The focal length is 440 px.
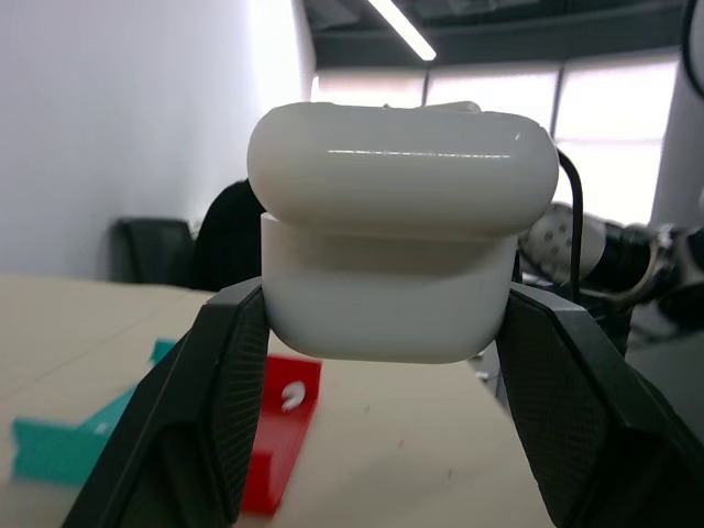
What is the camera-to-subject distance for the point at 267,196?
73mm

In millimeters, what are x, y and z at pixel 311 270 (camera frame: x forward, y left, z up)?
(82, 7, -1)

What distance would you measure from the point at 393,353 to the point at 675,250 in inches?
12.52

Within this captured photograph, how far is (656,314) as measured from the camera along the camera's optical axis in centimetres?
32.6

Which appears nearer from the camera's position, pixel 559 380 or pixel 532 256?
pixel 559 380

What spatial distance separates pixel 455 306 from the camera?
8.3 cm

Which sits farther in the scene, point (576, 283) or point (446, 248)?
point (576, 283)

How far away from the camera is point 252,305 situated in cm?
8.2

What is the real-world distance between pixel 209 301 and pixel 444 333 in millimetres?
45

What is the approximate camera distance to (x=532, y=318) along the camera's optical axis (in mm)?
79

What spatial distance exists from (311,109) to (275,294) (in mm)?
36

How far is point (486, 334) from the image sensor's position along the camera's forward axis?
3.37 inches

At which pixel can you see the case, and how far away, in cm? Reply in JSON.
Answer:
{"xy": [396, 230], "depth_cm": 7.4}

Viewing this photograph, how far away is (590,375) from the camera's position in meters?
0.062

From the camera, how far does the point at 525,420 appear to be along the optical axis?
0.080 metres

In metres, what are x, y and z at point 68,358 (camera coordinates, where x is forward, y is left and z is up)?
(0.449, 0.294, -0.096)

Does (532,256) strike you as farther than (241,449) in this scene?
Yes

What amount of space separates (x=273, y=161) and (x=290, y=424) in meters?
0.298
